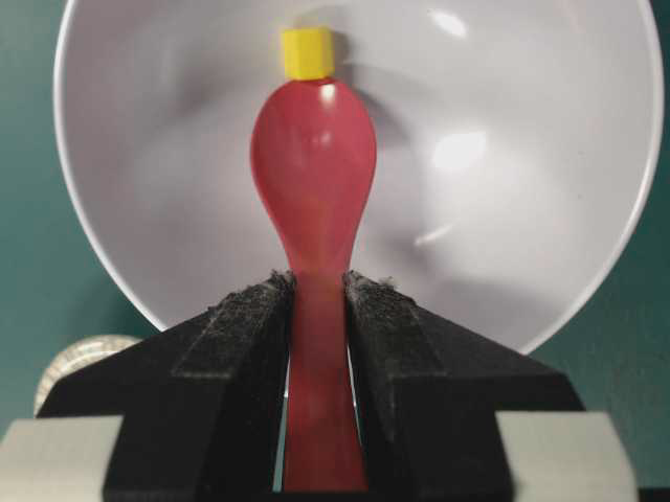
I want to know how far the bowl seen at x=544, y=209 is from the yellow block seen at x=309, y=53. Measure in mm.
That's roughly 85 millimeters.

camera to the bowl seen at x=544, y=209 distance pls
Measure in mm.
It's 206 millimeters away.

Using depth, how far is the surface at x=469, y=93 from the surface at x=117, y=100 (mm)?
My estimate is 112 millimeters.

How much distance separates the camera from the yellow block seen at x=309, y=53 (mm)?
203 millimeters or so.

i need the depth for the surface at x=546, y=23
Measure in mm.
About 204 millimeters.

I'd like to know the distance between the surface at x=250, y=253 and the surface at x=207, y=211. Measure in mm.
Roughly 20 millimeters in a straight line.

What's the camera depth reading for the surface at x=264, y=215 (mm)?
Looks like 232 millimeters.

